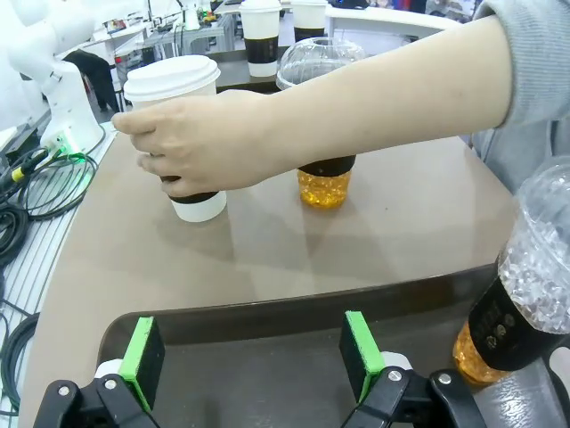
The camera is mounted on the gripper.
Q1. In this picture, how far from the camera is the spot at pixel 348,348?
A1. 115 mm

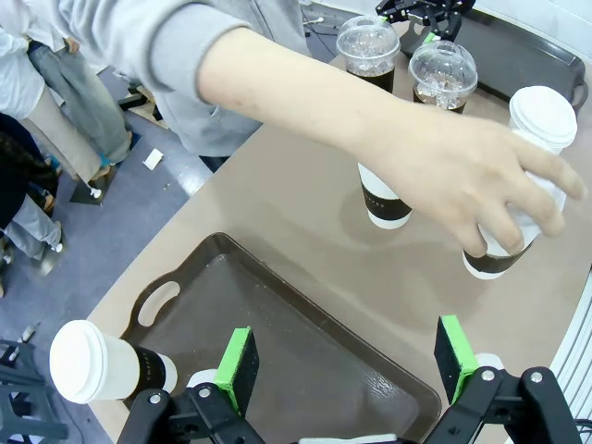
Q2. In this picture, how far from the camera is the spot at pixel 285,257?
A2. 465 mm

